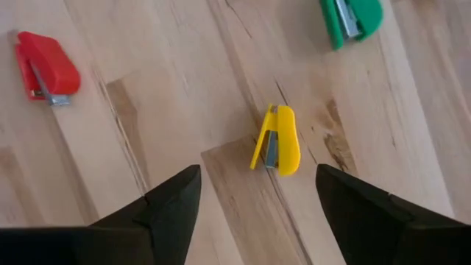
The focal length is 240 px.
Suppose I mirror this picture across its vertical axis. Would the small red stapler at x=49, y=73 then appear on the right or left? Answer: right
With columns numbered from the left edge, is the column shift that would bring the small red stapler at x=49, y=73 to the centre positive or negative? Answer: positive
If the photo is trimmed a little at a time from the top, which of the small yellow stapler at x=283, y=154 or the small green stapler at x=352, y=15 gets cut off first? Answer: the small green stapler
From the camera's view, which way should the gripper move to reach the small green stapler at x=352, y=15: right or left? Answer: right
